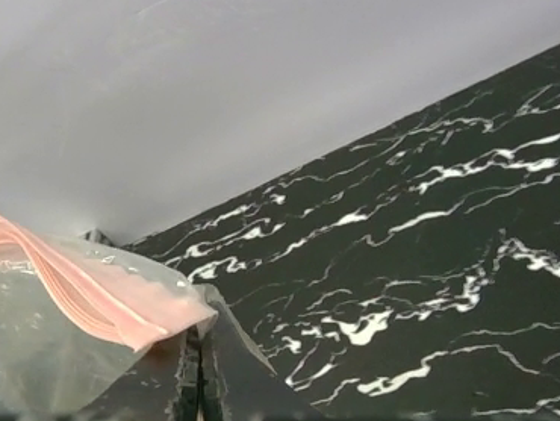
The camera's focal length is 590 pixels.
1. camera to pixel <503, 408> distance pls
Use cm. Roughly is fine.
38 centimeters
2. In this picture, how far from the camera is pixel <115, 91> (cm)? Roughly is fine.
66 centimeters
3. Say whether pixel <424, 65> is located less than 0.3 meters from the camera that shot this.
No
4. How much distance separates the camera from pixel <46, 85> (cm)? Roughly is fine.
65 centimeters
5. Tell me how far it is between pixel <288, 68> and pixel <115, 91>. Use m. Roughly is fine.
0.19 meters
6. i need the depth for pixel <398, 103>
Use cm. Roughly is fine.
65 centimeters
